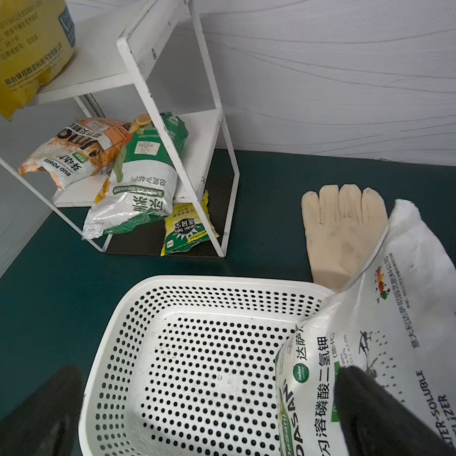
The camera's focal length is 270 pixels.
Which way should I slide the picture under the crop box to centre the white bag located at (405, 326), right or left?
left
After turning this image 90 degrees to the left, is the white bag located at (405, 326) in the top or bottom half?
top
